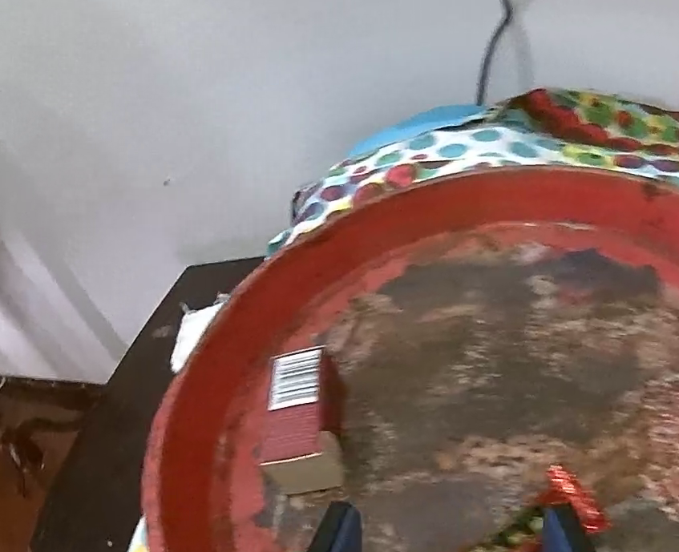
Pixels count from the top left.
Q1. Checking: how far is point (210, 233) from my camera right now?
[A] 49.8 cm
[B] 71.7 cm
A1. [B] 71.7 cm

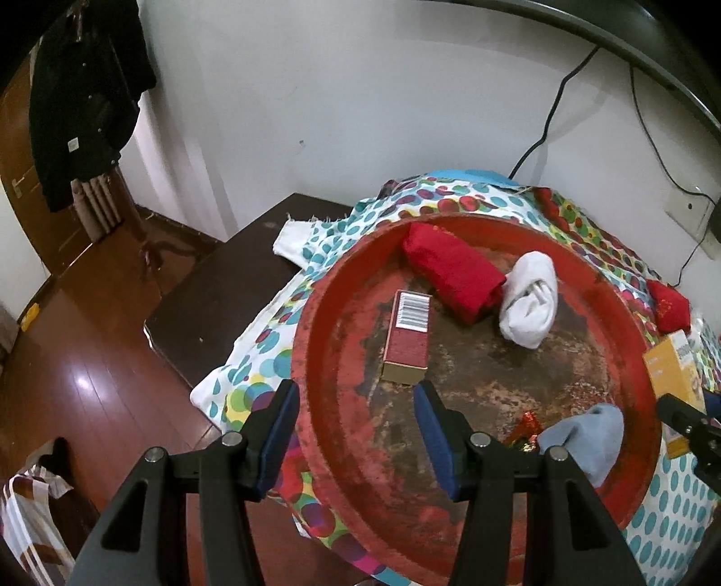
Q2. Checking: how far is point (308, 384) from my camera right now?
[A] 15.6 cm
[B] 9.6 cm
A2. [A] 15.6 cm

